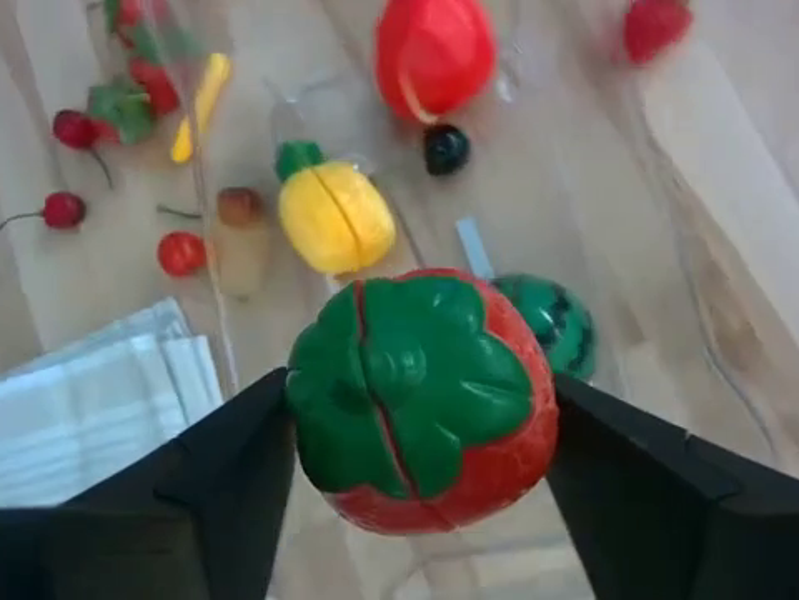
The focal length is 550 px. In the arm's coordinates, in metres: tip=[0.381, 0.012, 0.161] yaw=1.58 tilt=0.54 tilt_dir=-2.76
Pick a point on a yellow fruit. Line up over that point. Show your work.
Yellow fruit: pixel (335, 217)
Going straight down, the gripper lands at: (429, 390)
Gap right in the picture: about -0.055 m
Gap up in the picture: about 0.074 m
Picture right, in the arm's axes = (cos(yaw), sin(yaw)) = (cos(1.58), sin(1.58)) = (-0.009, 1.000)
Picture up, in the arm's axes = (-sin(yaw), cos(yaw)) = (-1.000, -0.009)
Move = gap right * picture right + gap up * picture up = -0.055 * (-0.009, 1.000) + 0.074 * (-1.000, -0.009) = (-0.074, -0.056) m
New position = tip + move = (0.381, 0.012) + (-0.074, -0.056) = (0.307, -0.044) m
Distance to move = sqrt((-0.074)^2 + (-0.056)^2) = 0.093 m
Lined up to begin with (within 0.02 m)? 0.093 >= 0.02, so no
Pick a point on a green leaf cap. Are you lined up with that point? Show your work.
Green leaf cap: pixel (421, 400)
Going straight down, the gripper lands at: (429, 390)
Gap right in the picture: about 0.003 m
Gap up in the picture: about 0.000 m
Picture right, in the arm's axes = (cos(yaw), sin(yaw)) = (cos(1.58), sin(1.58)) = (-0.009, 1.000)
Picture up, in the arm's axes = (-sin(yaw), cos(yaw)) = (-1.000, -0.009)
Move = gap right * picture right + gap up * picture up = 0.003 * (-0.009, 1.000) + 0.000 * (-1.000, -0.009) = (0.000, 0.003) m
New position = tip + move = (0.381, 0.012) + (0.000, 0.003) = (0.381, 0.015) m
Distance to move = sqrt(0.000^2 + 0.003^2) = 0.003 m
Lined up (within 0.02 m)? 0.003 < 0.02, so yes
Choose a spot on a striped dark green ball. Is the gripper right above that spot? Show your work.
Striped dark green ball: pixel (560, 327)
Going straight down, the gripper lands at: (429, 390)
Gap right in the picture: about 0.039 m
Gap up in the picture: about 0.024 m
Picture right, in the arm's axes = (cos(yaw), sin(yaw)) = (cos(1.58), sin(1.58)) = (-0.009, 1.000)
Picture up, in the arm's axes = (-sin(yaw), cos(yaw)) = (-1.000, -0.009)
Move = gap right * picture right + gap up * picture up = 0.039 * (-0.009, 1.000) + 0.024 * (-1.000, -0.009) = (-0.024, 0.039) m
New position = tip + move = (0.381, 0.012) + (-0.024, 0.039) = (0.357, 0.051) m
Distance to move = sqrt((-0.024)^2 + 0.039^2) = 0.046 m
Lined up (within 0.02 m)? 0.046 >= 0.02, so no
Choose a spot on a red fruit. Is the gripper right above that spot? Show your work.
Red fruit: pixel (433, 54)
Going straight down, the gripper lands at: (429, 390)
Gap right in the picture: about -0.010 m
Gap up in the picture: about 0.144 m
Picture right, in the arm's axes = (cos(yaw), sin(yaw)) = (cos(1.58), sin(1.58)) = (-0.009, 1.000)
Picture up, in the arm's axes = (-sin(yaw), cos(yaw)) = (-1.000, -0.009)
Move = gap right * picture right + gap up * picture up = -0.010 * (-0.009, 1.000) + 0.144 * (-1.000, -0.009) = (-0.144, -0.011) m
New position = tip + move = (0.381, 0.012) + (-0.144, -0.011) = (0.237, 0.001) m
Distance to move = sqrt((-0.144)^2 + (-0.011)^2) = 0.144 m
Lined up (within 0.02 m)? 0.144 >= 0.02, so no
